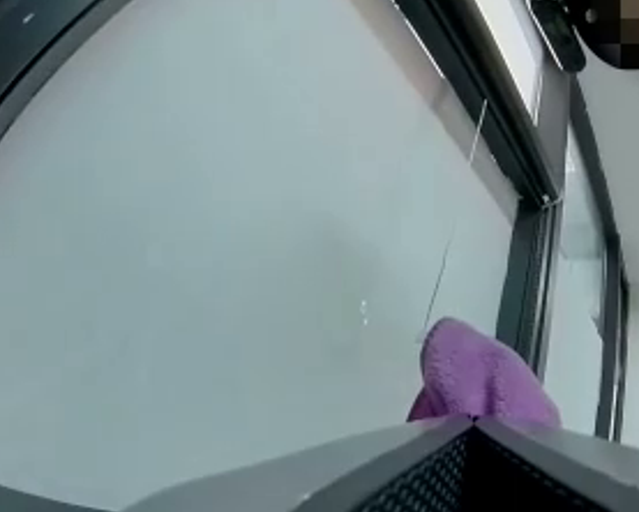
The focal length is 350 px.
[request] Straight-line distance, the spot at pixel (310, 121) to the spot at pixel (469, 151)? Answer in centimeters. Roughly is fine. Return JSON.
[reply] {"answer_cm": 41}
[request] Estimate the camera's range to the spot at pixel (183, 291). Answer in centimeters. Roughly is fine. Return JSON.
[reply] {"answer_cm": 34}
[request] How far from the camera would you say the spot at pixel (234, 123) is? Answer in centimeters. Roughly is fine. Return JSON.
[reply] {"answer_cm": 37}
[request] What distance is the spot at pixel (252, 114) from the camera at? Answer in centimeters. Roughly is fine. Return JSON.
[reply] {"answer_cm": 39}
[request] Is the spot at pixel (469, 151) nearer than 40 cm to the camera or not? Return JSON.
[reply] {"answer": false}
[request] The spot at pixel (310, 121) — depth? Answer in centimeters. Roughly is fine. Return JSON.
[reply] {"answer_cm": 44}
